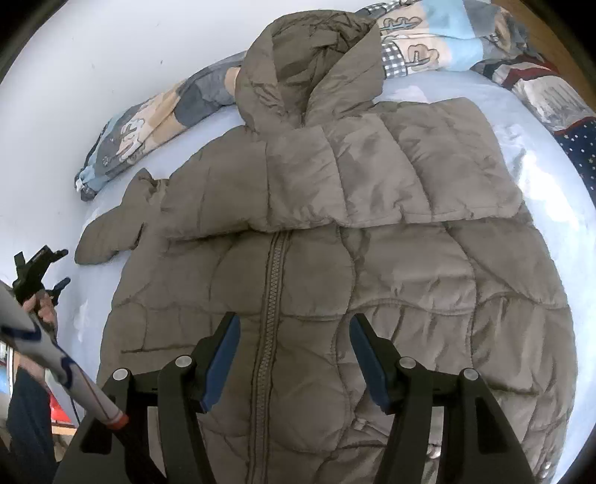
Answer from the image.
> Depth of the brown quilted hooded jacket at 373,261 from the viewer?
17.4 centimetres
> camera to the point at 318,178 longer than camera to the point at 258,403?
yes
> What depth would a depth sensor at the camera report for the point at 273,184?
24.3 centimetres
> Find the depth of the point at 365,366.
8.2 centimetres
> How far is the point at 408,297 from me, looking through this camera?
15.0 centimetres
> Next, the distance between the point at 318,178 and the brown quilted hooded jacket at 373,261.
10.5 centimetres
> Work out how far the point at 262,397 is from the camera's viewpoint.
14.9 centimetres
